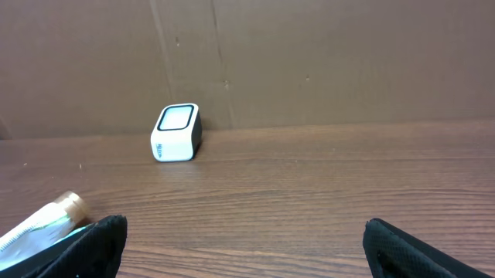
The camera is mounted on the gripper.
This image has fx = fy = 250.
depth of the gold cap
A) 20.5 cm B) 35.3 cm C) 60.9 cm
B) 35.3 cm
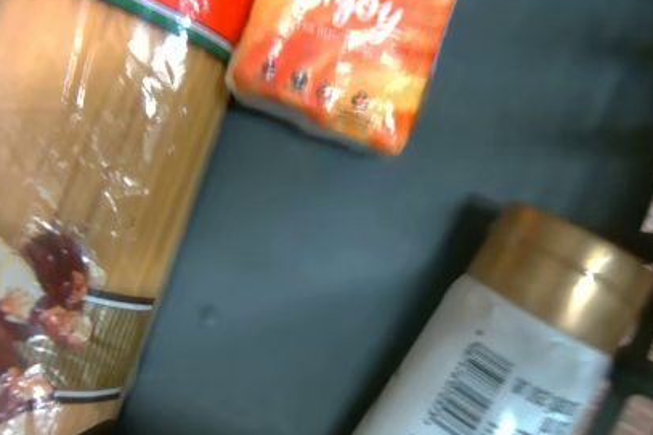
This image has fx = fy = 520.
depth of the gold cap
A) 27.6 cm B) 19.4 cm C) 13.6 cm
C) 13.6 cm
